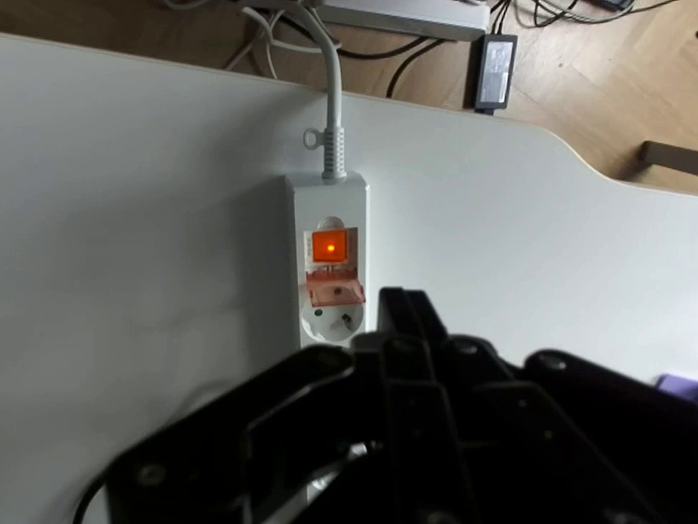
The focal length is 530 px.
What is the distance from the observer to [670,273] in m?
0.43

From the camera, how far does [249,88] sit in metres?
0.33

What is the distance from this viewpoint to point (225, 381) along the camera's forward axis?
15.49 inches

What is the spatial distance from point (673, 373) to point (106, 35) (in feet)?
3.35

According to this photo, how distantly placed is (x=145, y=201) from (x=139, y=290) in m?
0.06

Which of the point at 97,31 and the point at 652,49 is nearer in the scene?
the point at 97,31

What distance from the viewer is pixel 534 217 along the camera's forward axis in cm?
39.5

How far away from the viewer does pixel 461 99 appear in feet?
3.73

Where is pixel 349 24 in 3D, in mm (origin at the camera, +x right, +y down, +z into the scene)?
(-1, -456, 1028)

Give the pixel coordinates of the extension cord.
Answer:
(328, 199)

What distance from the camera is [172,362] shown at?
1.248ft

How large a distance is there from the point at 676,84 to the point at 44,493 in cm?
137.4

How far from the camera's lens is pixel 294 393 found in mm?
106

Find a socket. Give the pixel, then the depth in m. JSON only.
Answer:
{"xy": [330, 329], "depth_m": 0.349}

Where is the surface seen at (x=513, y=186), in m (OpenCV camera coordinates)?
(0.114, -0.053, 0.382)

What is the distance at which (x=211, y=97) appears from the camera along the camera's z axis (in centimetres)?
32.4

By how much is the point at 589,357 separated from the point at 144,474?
43.4 centimetres

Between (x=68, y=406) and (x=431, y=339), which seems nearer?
(x=431, y=339)
